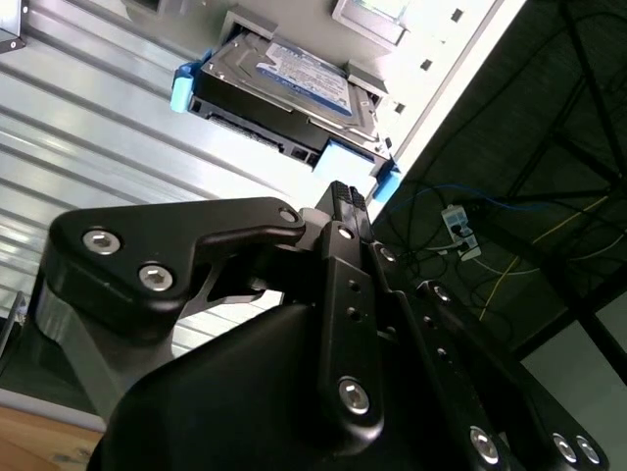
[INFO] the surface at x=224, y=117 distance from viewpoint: 7.4 inches.
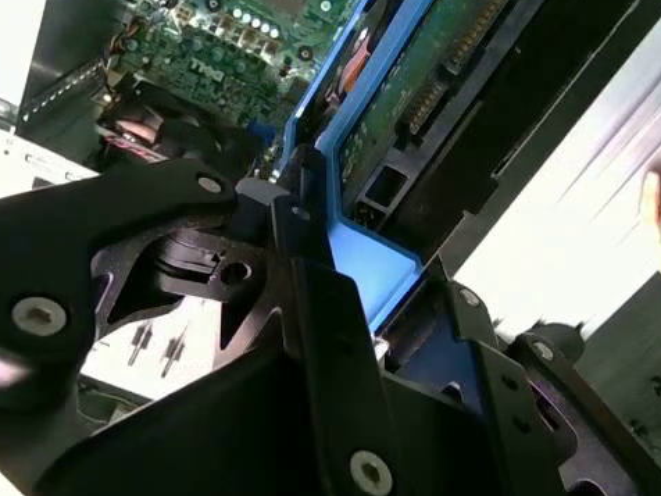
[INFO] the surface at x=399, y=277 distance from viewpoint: 5.2 inches.
